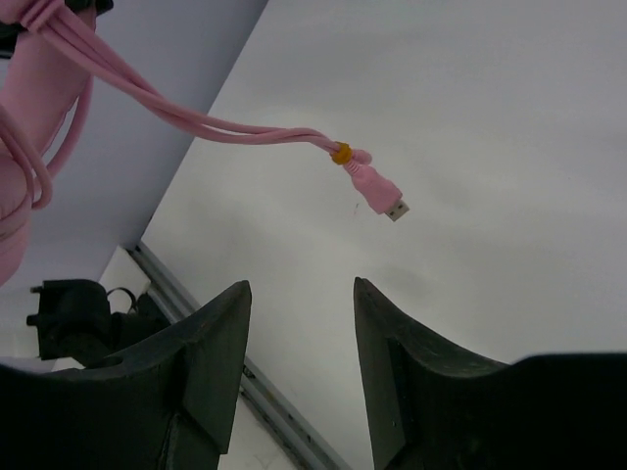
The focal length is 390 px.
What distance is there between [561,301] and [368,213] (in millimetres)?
174

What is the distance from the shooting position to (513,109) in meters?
0.304

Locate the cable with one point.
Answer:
(196, 122)

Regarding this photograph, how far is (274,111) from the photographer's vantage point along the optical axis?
21.23 inches

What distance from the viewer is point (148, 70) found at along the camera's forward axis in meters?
0.672

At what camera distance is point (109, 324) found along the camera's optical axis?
1.481 feet

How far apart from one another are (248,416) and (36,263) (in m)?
0.521

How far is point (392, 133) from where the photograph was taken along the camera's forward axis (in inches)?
14.97

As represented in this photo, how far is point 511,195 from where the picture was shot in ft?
0.923

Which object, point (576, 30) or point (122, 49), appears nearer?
point (576, 30)

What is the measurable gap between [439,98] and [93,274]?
67.2 centimetres

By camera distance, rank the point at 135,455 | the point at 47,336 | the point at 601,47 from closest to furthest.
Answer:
the point at 135,455, the point at 601,47, the point at 47,336

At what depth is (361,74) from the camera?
44.3cm

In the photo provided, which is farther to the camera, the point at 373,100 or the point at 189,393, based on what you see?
the point at 373,100

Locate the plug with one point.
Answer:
(384, 196)

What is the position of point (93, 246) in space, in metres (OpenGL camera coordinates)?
(-0.407, -0.015, -0.705)

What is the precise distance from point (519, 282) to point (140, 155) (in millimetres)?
667

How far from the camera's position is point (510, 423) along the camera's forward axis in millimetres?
37

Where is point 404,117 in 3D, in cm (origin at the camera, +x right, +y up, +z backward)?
(8.7, 11.7, -37.8)
